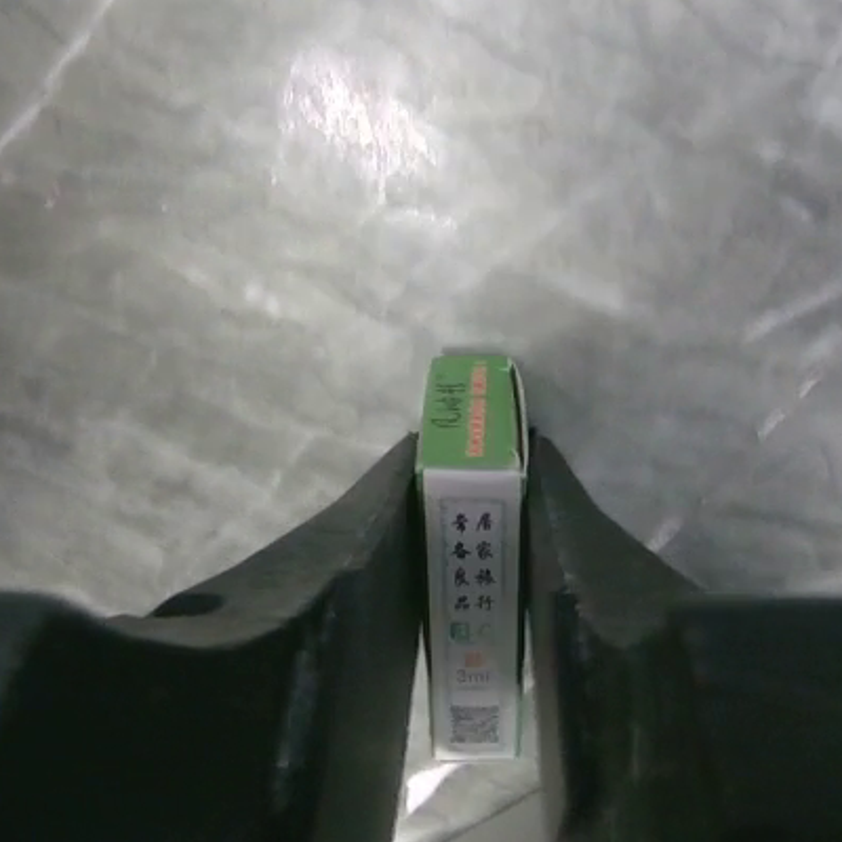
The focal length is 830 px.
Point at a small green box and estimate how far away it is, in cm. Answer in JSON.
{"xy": [474, 424], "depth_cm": 12.5}
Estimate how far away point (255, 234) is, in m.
0.139
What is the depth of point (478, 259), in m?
0.137
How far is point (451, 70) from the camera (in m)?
0.124
